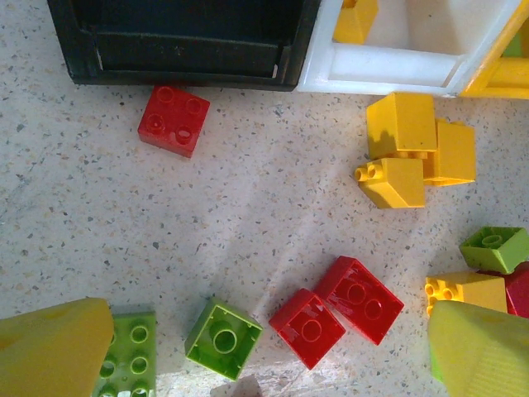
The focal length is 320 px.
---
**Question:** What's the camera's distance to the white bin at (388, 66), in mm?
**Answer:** 194

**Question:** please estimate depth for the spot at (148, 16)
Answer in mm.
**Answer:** 194

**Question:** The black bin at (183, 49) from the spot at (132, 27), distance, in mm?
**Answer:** 55

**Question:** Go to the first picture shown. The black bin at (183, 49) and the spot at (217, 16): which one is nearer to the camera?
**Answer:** black bin at (183, 49)

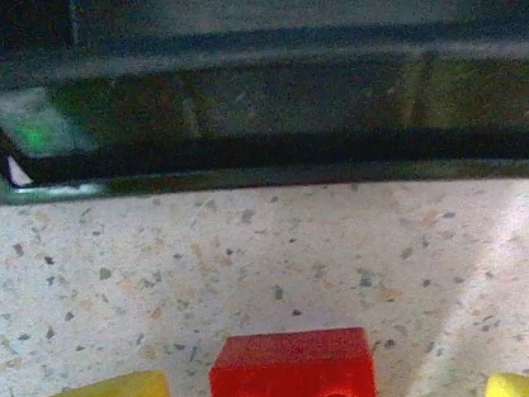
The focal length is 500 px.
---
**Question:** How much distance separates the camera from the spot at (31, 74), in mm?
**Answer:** 67

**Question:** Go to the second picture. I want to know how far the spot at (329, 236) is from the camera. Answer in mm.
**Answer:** 108

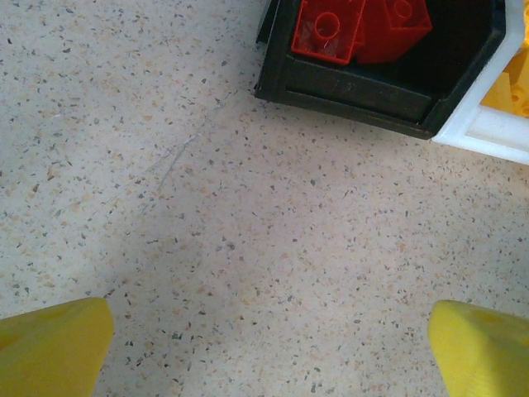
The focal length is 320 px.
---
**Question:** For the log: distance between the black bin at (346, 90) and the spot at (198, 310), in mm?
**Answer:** 151

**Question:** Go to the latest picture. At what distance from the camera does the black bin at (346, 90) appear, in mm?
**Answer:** 185

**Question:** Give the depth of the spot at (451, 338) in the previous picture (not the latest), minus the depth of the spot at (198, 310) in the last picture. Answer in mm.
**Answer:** -73

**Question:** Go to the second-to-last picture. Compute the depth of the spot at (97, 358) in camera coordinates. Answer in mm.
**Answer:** 116

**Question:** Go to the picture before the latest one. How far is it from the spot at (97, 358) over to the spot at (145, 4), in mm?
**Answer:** 79

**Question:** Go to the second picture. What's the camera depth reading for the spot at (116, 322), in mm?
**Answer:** 115

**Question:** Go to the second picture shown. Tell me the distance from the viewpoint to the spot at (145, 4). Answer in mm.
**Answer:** 108

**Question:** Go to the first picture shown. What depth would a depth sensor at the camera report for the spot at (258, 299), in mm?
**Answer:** 203

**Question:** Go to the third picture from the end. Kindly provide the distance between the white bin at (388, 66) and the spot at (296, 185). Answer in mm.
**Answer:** 92

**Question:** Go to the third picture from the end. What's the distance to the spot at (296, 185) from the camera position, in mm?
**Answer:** 216

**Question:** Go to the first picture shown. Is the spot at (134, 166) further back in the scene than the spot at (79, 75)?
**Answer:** Yes.

